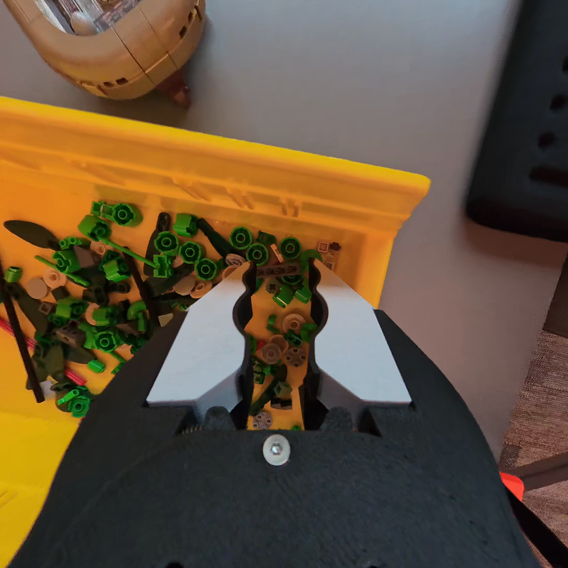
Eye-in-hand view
In the actual world, the surface at x=478, y=108 is how far from the surface at x=551, y=219 in inches?
=> 3.5
In the actual world, the surface at x=259, y=339 is how far from the surface at x=344, y=165 in inches?
=> 5.6
In the actual world, the surface at x=3, y=173 is how far from the surface at x=540, y=362 in inches?
=> 55.6
is the surface at x=259, y=339 behind the surface at x=344, y=165 depth-wise
True or false?
=> True.
Estimate the distance from the camera to the surface at x=121, y=208. In inches, please.
=> 6.6
Has the surface at x=551, y=219 got more than 3 inches of space between it and the camera? True or false?
=> True.
Nearer to camera: the surface at x=3, y=173, or the surface at x=540, y=362?
=> surface at x=3, y=173
